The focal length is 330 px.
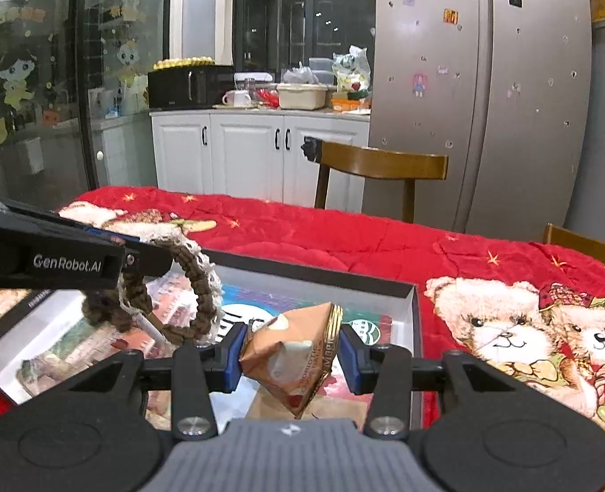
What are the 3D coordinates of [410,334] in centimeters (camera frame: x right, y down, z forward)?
(8.2, 6.7, 23.6)

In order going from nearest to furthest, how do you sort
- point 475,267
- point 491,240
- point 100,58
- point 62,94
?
point 475,267
point 491,240
point 62,94
point 100,58

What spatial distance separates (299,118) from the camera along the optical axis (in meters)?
1.598

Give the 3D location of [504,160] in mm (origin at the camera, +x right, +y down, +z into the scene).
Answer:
(784, -331, 1077)

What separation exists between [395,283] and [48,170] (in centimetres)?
181.8

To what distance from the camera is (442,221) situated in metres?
1.274

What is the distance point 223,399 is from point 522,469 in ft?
0.638

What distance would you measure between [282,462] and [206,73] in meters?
1.981

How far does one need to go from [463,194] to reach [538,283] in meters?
0.976

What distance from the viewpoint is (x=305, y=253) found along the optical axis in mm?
381

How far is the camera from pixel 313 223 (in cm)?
45.3

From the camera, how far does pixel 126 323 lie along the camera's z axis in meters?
0.244

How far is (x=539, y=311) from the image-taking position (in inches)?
11.04

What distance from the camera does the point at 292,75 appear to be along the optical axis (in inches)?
61.56

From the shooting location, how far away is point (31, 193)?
1254 millimetres

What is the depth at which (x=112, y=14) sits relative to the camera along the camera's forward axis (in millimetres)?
1375

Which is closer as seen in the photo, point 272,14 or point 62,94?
point 62,94

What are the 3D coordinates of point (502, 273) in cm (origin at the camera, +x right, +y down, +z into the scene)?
(24.0, 3.2, 34.5)

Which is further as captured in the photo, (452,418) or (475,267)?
(475,267)

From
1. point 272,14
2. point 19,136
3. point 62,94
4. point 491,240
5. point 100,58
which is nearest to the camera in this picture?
point 491,240

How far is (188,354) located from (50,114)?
1.849 metres

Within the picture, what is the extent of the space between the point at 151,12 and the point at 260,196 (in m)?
1.543

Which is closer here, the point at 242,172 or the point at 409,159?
the point at 409,159
